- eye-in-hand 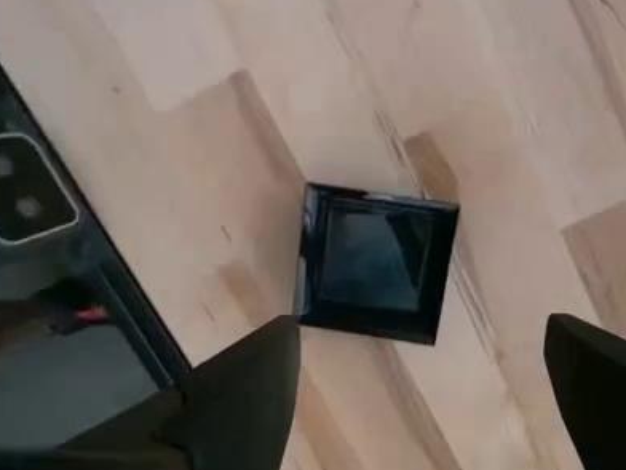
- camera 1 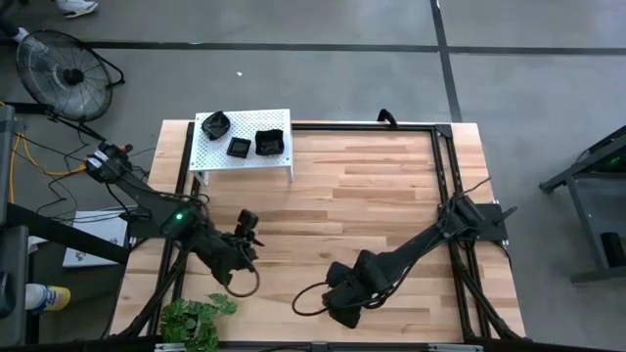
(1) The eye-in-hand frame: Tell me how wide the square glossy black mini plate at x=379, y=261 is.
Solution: 62 millimeters, roughly.
